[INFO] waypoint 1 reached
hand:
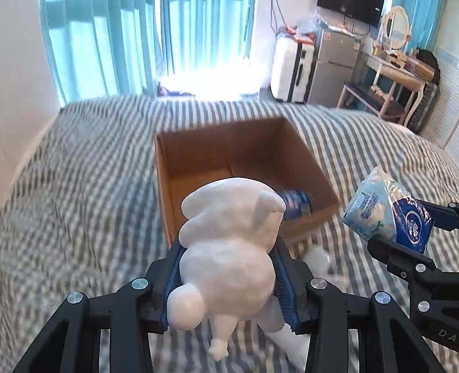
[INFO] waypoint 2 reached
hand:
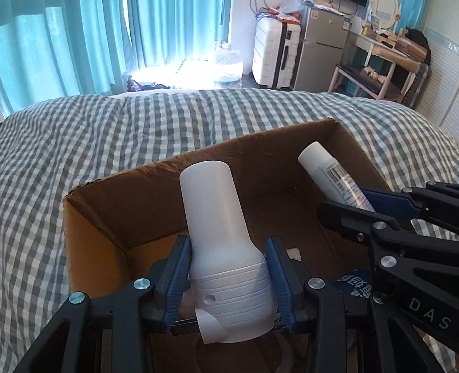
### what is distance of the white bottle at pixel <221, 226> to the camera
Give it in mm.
113 mm

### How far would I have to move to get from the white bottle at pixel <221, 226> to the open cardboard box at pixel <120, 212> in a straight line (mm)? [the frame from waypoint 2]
83 mm

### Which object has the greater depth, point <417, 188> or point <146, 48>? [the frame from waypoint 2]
Point <146, 48>

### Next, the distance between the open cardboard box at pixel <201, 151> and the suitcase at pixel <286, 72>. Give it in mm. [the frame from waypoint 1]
1729 mm

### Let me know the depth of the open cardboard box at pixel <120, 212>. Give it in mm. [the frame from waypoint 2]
148 mm

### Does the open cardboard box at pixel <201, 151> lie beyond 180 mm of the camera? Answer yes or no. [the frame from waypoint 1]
Yes

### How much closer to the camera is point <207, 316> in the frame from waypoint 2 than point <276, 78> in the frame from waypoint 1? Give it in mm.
1782 mm

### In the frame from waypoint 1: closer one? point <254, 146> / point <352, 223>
Point <352, 223>

